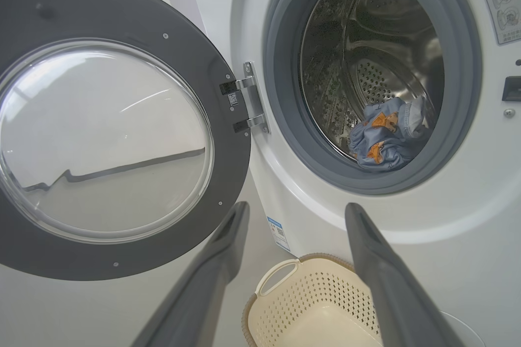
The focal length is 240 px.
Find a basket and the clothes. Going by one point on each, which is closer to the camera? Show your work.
Basket: at (309, 308), depth ~ 57.0 cm
Clothes: at (387, 135), depth ~ 39.3 cm
Depths: 39.3 < 57.0
Answer: clothes
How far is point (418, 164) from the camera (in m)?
0.307
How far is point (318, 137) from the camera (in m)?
0.508
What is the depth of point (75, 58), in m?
0.353
